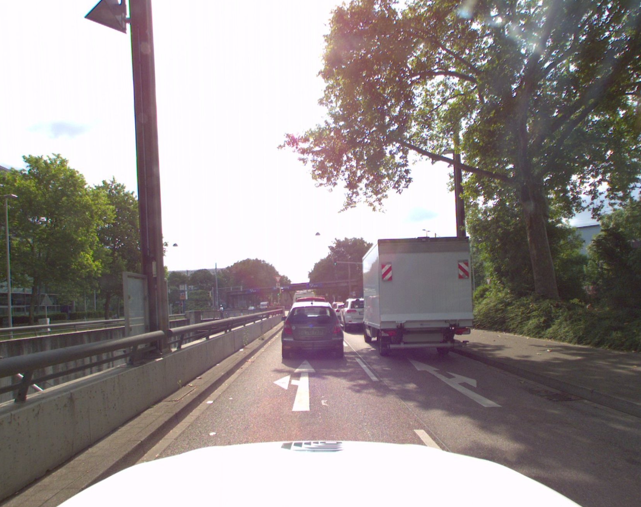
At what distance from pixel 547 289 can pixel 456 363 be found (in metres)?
7.44

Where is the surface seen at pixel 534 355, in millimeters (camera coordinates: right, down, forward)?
(4971, 2377, 8699)

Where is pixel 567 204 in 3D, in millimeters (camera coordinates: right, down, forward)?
(14144, -2657, 22581)

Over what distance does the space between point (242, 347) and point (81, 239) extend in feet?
85.5

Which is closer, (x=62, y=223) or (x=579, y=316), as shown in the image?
(x=579, y=316)

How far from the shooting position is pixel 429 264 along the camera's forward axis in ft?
32.5

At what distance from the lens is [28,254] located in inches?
1206

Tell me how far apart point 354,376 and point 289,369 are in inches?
63.6

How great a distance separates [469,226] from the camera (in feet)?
61.3

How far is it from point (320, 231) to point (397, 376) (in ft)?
105

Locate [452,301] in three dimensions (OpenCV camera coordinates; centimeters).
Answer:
(342, 127, 978)

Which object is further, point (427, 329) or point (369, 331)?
point (369, 331)

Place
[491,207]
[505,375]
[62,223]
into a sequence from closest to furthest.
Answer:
[505,375] < [491,207] < [62,223]

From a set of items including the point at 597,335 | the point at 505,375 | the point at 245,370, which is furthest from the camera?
the point at 597,335

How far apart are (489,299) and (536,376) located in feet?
32.1

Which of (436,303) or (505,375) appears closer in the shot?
(505,375)

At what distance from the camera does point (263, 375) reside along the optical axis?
25.3 feet

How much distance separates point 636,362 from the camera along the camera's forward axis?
741cm

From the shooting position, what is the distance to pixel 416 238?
32.8ft

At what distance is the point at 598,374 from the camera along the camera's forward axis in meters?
6.48

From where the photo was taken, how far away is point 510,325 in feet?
45.9

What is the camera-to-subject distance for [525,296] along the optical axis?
14325 mm

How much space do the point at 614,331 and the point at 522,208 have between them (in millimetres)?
6921
